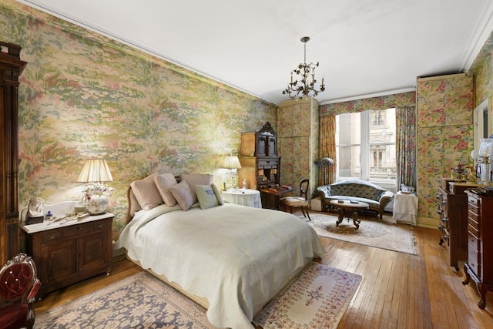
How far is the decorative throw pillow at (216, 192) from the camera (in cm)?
362.5
